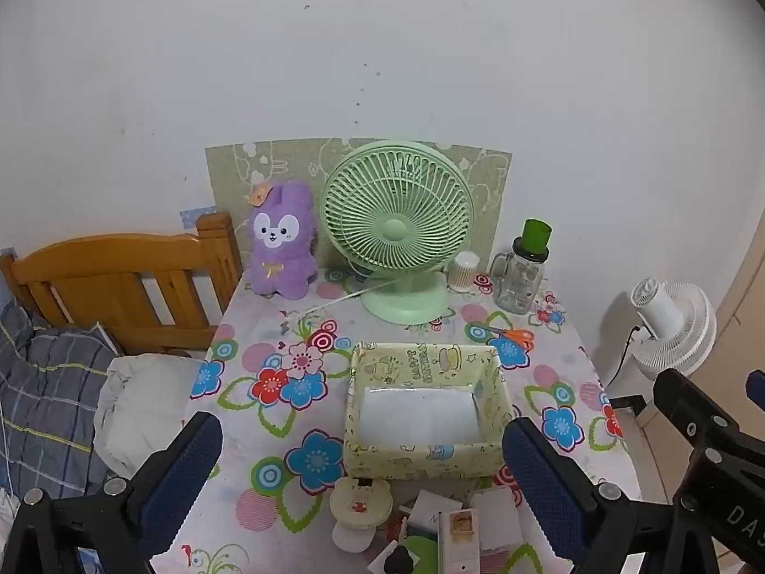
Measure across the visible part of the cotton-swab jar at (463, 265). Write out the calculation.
Physical span ≈ 9.0 cm
Edges: (455, 291), (468, 250)
Span in the image = √((468 − 455)² + (291 − 250)²) = 43 px
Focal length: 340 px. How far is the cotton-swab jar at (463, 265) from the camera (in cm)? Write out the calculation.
Depth = focal length × physical span / span in the image = 340 × 9.0 / 43 = 71.2 cm
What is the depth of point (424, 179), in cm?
39.6
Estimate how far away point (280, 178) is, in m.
0.61
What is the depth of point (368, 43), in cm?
43.5
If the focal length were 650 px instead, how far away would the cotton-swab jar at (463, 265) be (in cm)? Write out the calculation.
Depth = focal length × physical span / span in the image = 650 × 9.0 / 43 = 136.0 cm
